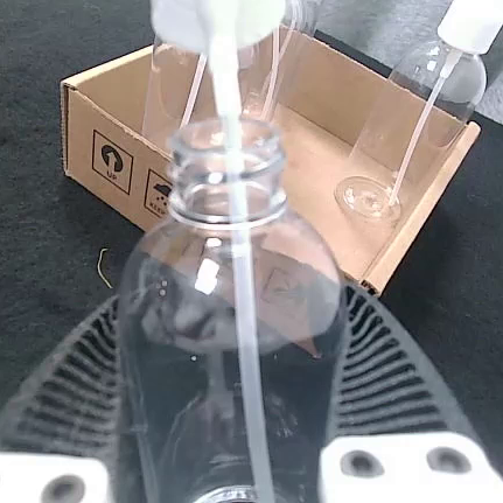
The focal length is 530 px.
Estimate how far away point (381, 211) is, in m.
0.277
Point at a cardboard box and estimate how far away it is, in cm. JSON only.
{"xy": [322, 117], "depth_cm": 31.8}
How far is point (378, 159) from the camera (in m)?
0.258
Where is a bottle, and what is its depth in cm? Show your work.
Pixel: (433, 91)
Endpoints: (403, 56), (478, 102)
Apparent span = √((478 - 403)² + (102 - 56)²) = 88 px
Physical span ≈ 3.8 cm
Distance = focal length · physical span / apparent span = 530 · 3.8 / 88 = 22.9 cm
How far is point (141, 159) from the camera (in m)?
0.208
